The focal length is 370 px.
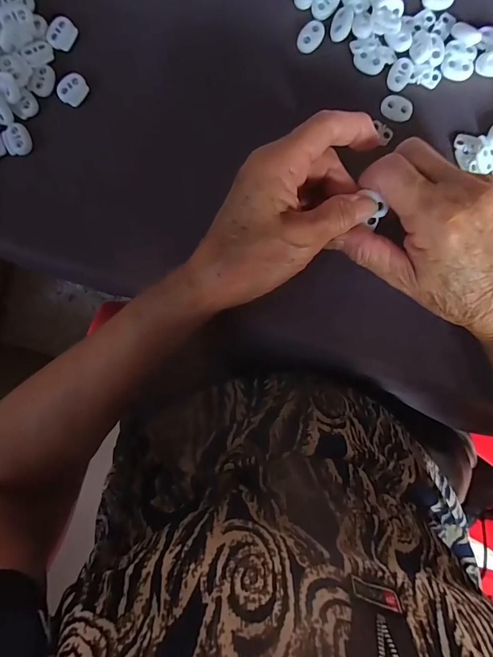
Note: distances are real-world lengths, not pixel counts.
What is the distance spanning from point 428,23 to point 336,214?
7.33 inches

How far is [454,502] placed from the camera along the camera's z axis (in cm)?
32.3

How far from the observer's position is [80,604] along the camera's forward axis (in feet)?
0.591

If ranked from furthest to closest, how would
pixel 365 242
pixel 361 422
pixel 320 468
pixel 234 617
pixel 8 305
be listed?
pixel 8 305, pixel 361 422, pixel 320 468, pixel 365 242, pixel 234 617

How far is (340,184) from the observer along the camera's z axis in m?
0.229

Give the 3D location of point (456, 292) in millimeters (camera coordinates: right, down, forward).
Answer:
(124, -21, 217)

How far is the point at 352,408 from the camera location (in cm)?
30.4

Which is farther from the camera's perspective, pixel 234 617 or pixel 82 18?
pixel 82 18

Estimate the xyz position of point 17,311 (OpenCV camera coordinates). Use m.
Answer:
(-0.495, -0.037, 0.797)

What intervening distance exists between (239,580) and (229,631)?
2.1 centimetres

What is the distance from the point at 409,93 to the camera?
270 millimetres

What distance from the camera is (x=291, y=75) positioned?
273 millimetres

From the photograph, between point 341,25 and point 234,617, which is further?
point 341,25

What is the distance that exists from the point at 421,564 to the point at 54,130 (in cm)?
38.8

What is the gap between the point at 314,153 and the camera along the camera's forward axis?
204mm

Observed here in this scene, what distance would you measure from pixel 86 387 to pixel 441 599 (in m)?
0.234

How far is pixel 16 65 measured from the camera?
26.5 centimetres

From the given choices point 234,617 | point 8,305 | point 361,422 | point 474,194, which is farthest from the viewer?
point 8,305

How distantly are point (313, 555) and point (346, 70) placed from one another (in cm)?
32.1

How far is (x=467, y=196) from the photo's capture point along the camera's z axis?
0.194 m

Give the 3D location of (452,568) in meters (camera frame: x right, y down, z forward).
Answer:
(0.128, 0.150, 0.230)

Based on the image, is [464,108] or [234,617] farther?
[464,108]

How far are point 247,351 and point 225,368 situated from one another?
2.6 cm
